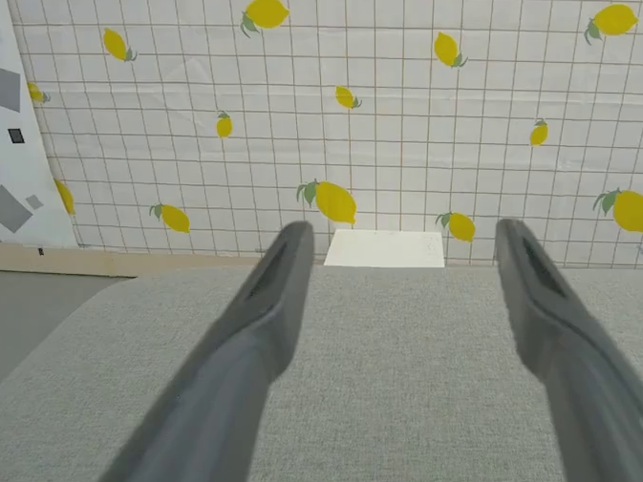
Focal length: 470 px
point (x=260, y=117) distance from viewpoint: 87.8 cm.
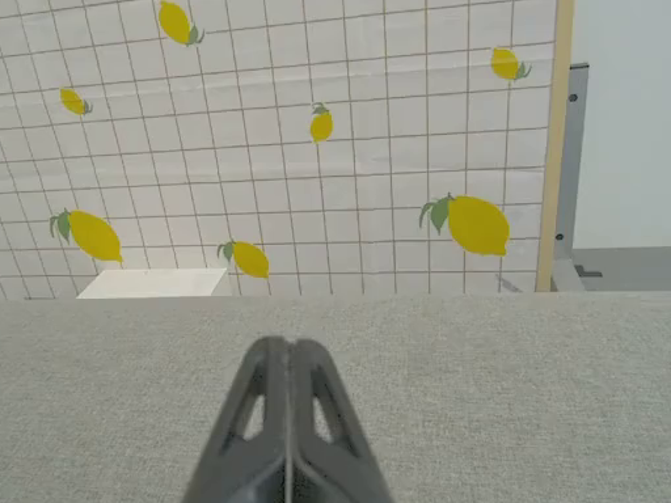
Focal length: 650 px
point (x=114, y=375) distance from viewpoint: 36.0 cm.
